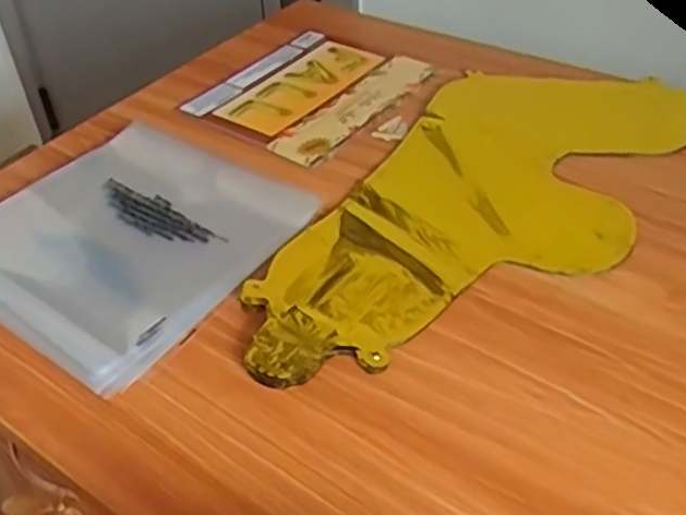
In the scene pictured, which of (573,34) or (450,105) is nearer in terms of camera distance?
(450,105)

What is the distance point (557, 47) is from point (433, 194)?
72.0cm

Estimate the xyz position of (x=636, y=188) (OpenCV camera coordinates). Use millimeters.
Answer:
(213, -50, 552)

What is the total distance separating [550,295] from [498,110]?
0.212 metres

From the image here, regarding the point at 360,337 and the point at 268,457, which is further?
the point at 360,337

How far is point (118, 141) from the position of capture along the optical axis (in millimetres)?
615

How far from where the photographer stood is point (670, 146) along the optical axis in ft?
1.913

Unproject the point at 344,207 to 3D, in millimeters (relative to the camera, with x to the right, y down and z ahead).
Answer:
(1, -36, 543)

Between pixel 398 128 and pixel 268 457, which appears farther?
pixel 398 128

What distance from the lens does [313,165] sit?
23.48 inches

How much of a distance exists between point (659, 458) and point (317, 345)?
7.61 inches

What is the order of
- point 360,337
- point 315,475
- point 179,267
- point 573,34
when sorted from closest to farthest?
point 315,475, point 360,337, point 179,267, point 573,34

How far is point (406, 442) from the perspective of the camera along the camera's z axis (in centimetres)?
40.5

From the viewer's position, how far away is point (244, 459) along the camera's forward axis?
40.3 cm

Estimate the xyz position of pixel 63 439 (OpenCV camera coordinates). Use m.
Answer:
(-0.157, 0.102, 0.420)

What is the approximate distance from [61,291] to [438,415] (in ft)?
0.894

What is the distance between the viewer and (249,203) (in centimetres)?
54.9

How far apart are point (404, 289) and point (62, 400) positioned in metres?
0.218

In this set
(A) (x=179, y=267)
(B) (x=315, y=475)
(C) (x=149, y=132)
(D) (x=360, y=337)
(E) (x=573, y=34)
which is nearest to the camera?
(B) (x=315, y=475)

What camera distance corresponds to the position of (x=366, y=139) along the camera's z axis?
0.624m

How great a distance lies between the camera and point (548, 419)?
1.334 feet

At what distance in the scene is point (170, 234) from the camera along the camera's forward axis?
53.4 centimetres

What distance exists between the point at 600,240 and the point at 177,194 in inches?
12.06
